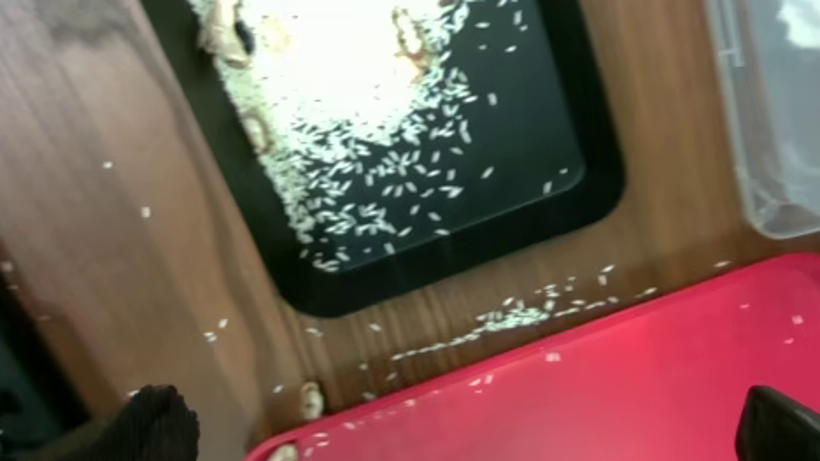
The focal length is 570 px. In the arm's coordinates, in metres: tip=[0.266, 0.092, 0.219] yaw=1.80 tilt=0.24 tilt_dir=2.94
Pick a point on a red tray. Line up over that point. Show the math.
Red tray: pixel (573, 433)
Going straight down, the gripper lands at: (423, 179)
Gap right in the picture: about 0.097 m
Gap up in the picture: about -0.170 m
Picture right, in the arm's axes = (cos(yaw), sin(yaw)) = (cos(1.80), sin(1.80)) = (-0.227, 0.974)
Picture up, in the arm's axes = (-sin(yaw), cos(yaw)) = (-0.974, -0.227)
Move = gap right * picture right + gap up * picture up = 0.097 * (-0.227, 0.974) + (-0.170) * (-0.974, -0.227) = (0.144, 0.133) m
New position = tip + move = (0.266, 0.092) + (0.144, 0.133) = (0.410, 0.225) m
Distance to move = sqrt(0.144^2 + 0.133^2) = 0.196 m
Lined up before the move (within 0.02 m)? 0.196 >= 0.02, so no
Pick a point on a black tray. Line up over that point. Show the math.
Black tray: pixel (545, 132)
Going straight down, the gripper lands at: (423, 179)
Gap right in the picture: about 0.068 m
Gap up in the picture: about 0.026 m
Picture right, in the arm's axes = (cos(yaw), sin(yaw)) = (cos(1.80), sin(1.80)) = (-0.227, 0.974)
Picture up, in the arm's axes = (-sin(yaw), cos(yaw)) = (-0.974, -0.227)
Move = gap right * picture right + gap up * picture up = 0.068 * (-0.227, 0.974) + 0.026 * (-0.974, -0.227) = (-0.041, 0.060) m
New position = tip + move = (0.266, 0.092) + (-0.041, 0.060) = (0.225, 0.152) m
Distance to move = sqrt((-0.041)^2 + 0.060^2) = 0.073 m
Lined up before the move (within 0.02 m)? 0.073 >= 0.02, so no
